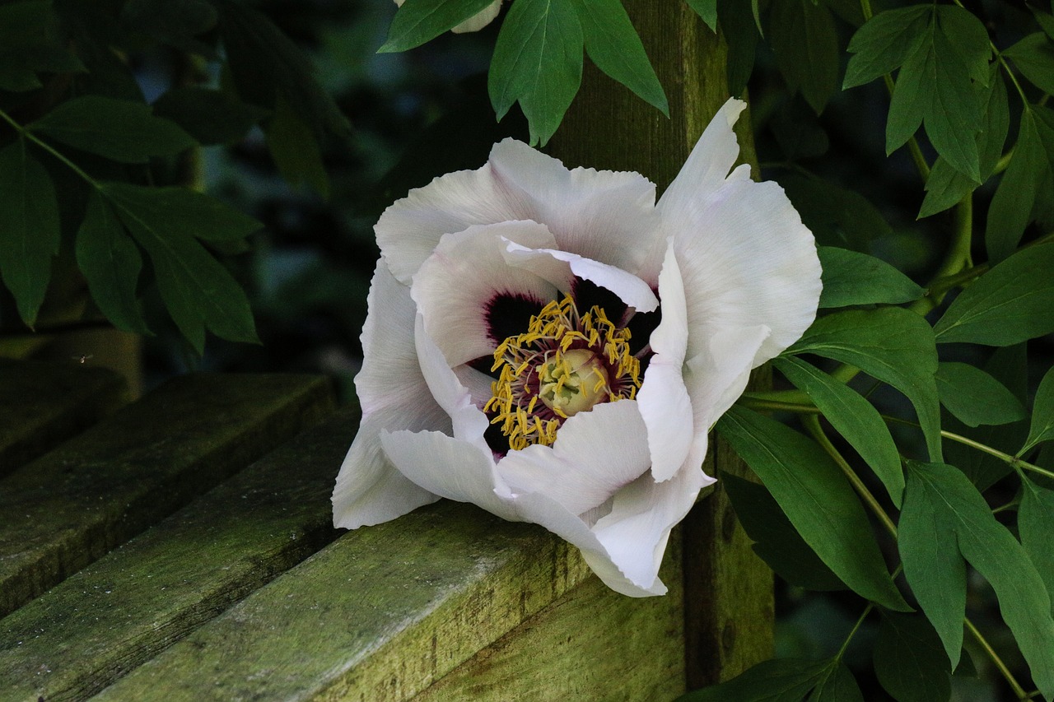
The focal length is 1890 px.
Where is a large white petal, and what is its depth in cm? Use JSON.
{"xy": [386, 410], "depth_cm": 58.1}
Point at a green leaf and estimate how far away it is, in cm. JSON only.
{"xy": [813, 501], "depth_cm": 55.5}
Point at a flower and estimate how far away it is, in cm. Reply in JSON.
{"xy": [569, 345], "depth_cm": 58.2}
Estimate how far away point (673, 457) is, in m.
0.527
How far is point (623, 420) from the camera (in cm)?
52.7
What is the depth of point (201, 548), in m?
0.592
